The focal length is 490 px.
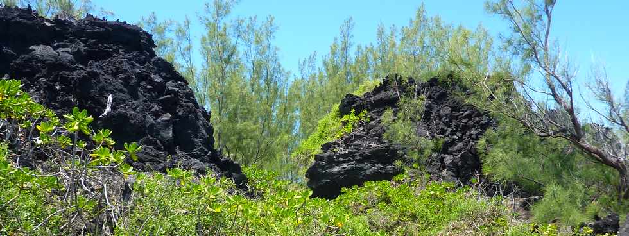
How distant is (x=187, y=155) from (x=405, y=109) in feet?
18.3

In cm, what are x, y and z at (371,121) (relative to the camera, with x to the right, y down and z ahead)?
(140, 9, 1211)

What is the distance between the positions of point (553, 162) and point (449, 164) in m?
2.15

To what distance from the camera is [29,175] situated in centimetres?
361

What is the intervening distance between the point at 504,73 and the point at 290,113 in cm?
1005

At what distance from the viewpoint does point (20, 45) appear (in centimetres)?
745

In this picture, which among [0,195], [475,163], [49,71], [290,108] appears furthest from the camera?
[290,108]

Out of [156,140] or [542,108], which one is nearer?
[156,140]

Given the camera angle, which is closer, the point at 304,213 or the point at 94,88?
the point at 304,213

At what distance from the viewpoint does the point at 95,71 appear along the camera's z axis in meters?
7.41

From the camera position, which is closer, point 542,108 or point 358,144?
point 542,108

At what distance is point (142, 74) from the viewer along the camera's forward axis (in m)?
8.45

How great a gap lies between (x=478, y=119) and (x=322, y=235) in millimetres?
7525

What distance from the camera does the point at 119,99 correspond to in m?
7.48

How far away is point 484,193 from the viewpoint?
9.39 m

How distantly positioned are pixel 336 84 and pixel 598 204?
12.3 metres

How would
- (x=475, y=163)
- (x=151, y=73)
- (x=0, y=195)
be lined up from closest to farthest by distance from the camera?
(x=0, y=195) → (x=151, y=73) → (x=475, y=163)

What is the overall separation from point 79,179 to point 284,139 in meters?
13.1

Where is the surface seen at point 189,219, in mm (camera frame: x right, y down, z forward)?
(-1075, 871, 4246)

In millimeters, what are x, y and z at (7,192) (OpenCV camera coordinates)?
(-2302, 560, 3695)

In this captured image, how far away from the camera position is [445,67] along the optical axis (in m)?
11.7

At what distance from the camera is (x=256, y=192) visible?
8570mm

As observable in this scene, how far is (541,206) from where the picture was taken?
8.25 meters
